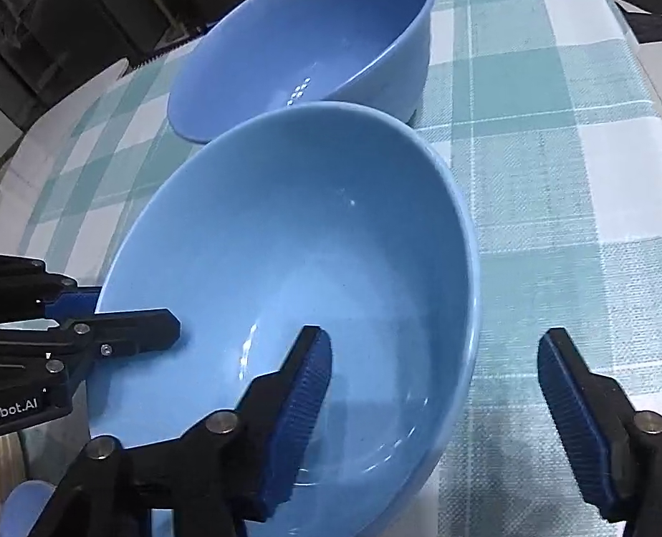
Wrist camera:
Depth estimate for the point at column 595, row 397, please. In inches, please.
3.0 in
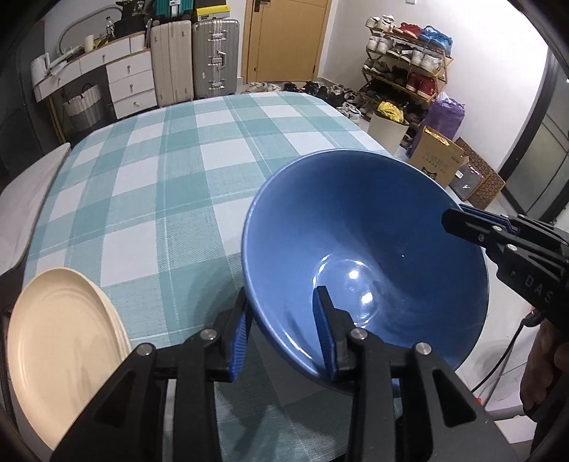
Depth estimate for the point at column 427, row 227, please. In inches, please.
6.3 in
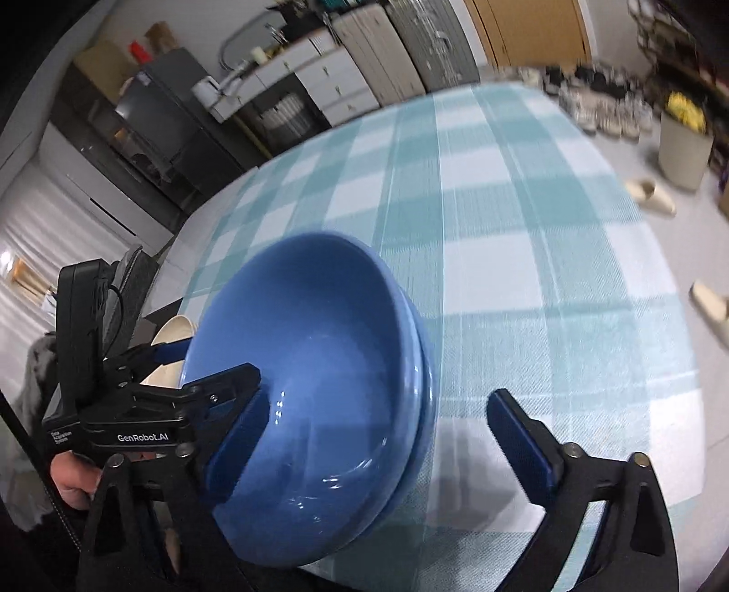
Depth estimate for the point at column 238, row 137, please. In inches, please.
63.0 in
